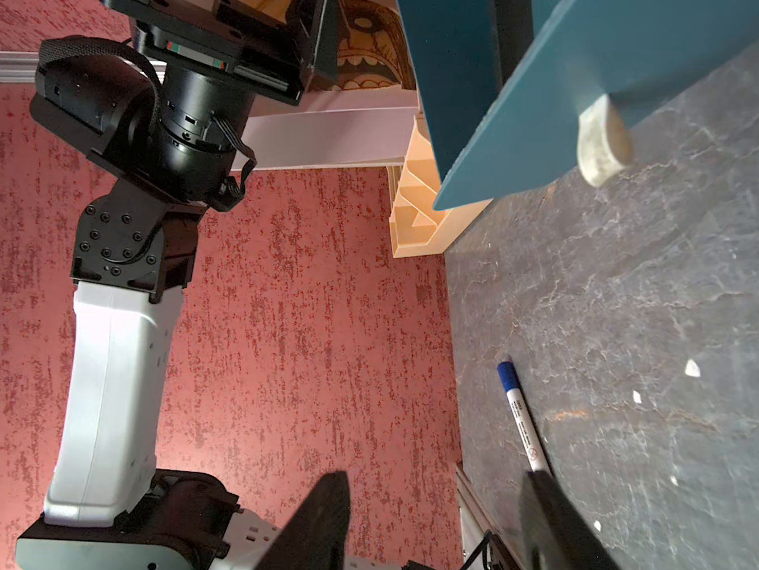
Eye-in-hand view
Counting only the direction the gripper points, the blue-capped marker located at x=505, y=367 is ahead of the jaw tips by 271 millimetres.
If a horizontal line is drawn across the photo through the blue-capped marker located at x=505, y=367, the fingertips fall below it.
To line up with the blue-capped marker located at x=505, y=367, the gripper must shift right.
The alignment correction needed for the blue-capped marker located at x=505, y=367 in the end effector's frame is 83 millimetres to the right and 182 millimetres down.
